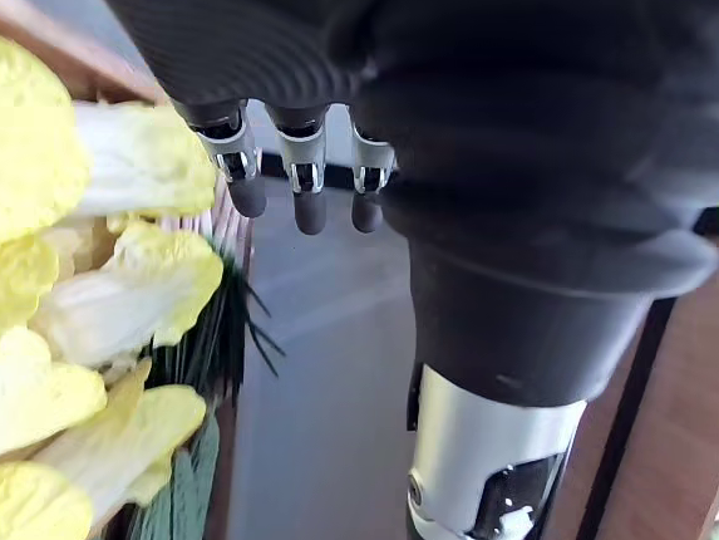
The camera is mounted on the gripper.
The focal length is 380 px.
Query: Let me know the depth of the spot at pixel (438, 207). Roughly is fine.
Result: 0.06 m
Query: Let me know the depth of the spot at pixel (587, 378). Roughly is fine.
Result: 0.07 m
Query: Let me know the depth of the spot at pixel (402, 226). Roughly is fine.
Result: 0.07 m
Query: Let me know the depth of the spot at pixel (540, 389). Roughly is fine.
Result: 0.07 m
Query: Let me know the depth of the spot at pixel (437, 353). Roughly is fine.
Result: 0.08 m
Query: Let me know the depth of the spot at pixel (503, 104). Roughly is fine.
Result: 0.05 m
